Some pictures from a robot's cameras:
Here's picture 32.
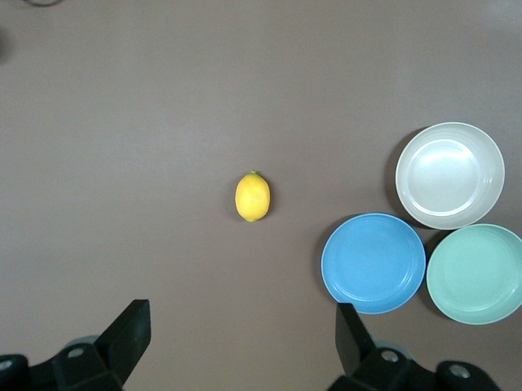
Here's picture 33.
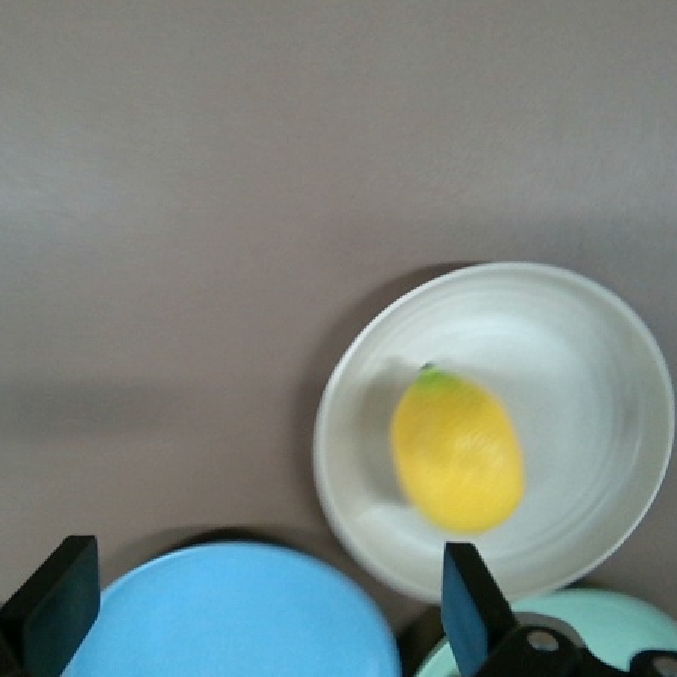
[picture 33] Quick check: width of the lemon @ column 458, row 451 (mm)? Around 71 mm across.
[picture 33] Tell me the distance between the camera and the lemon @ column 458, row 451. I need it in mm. I'd say 281 mm.
